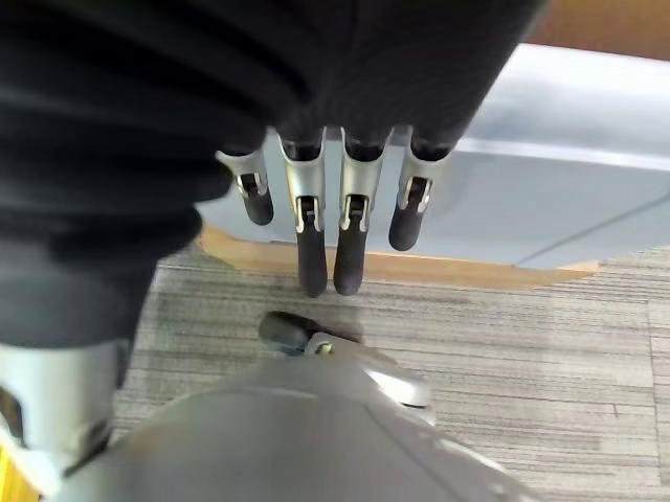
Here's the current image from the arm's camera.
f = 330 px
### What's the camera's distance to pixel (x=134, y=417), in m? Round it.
0.55 meters

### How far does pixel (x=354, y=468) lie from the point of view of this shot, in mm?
113 millimeters

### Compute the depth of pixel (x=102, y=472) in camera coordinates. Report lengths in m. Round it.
0.08 meters

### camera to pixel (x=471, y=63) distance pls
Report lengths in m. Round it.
0.06 meters

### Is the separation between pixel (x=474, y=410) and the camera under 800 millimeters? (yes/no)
yes

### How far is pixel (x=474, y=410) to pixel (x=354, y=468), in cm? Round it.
55 centimeters

